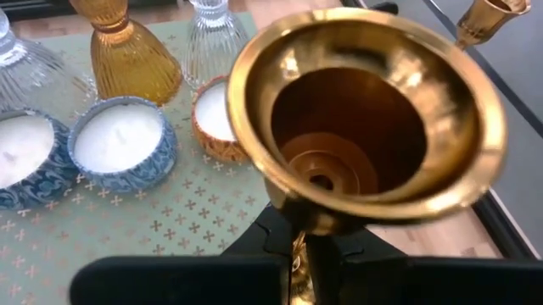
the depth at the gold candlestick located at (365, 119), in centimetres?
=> 8.7
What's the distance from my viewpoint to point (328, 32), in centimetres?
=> 7.4
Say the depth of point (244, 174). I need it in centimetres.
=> 19.8
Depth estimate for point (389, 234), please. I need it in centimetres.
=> 33.9
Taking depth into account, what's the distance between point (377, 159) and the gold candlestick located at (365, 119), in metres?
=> 0.014
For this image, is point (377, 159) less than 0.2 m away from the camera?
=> Yes.
